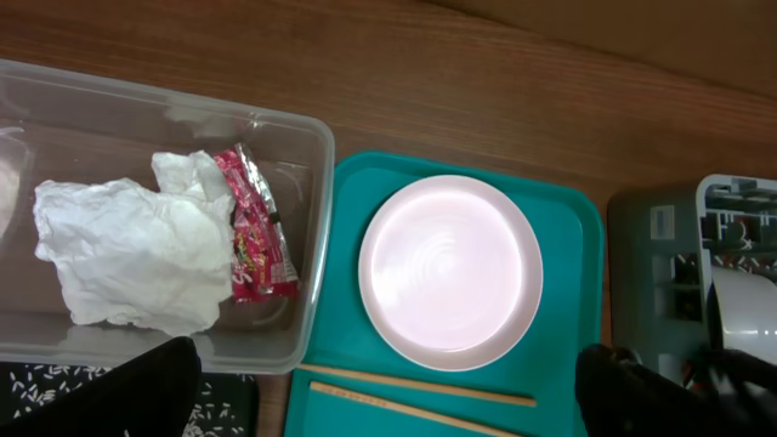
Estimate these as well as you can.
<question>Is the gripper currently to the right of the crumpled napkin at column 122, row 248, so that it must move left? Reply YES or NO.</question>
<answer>YES.</answer>
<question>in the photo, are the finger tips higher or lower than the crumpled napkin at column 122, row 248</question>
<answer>The finger tips are lower in the photo.</answer>
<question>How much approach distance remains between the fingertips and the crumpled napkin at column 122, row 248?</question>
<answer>Estimated 21.2 centimetres.</answer>
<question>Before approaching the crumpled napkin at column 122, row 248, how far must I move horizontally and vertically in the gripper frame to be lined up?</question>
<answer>Move the gripper 22.4 centimetres to the left and 9.3 centimetres down.</answer>
